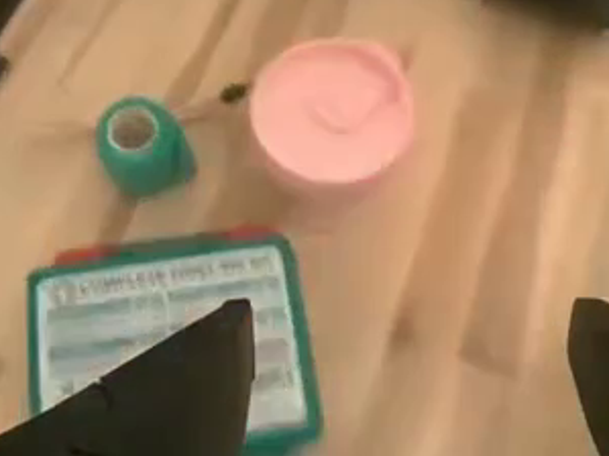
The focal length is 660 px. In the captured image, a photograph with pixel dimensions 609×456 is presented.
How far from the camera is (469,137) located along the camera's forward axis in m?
0.459

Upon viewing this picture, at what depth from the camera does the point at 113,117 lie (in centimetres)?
39.7

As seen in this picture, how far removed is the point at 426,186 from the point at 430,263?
0.055 metres

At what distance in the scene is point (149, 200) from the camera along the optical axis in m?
0.436

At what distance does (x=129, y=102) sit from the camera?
40.0 cm

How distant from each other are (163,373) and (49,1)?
0.478 meters

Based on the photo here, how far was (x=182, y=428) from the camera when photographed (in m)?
0.075

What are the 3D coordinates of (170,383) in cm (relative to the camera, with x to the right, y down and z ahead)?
(-1.5, 1.7, 7.5)

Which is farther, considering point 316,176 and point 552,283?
point 552,283

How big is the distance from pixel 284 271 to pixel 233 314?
0.271 metres

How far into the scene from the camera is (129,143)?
410mm

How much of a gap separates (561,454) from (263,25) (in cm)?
35.1

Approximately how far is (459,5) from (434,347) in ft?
0.861

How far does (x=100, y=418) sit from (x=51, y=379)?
30.5cm

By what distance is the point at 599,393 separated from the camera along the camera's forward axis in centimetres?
9.4

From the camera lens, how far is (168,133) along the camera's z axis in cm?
39.7

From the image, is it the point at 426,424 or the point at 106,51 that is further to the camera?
the point at 106,51

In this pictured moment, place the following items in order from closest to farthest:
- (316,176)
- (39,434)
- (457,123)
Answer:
(39,434) < (316,176) < (457,123)

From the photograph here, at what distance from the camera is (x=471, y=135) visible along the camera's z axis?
459 mm

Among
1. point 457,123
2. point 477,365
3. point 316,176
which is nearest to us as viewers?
point 316,176

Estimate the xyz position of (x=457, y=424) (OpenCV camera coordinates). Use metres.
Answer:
(0.091, 0.117, 0.392)

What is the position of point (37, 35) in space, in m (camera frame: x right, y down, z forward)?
(-0.187, -0.136, 0.477)

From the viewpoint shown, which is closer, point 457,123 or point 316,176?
point 316,176
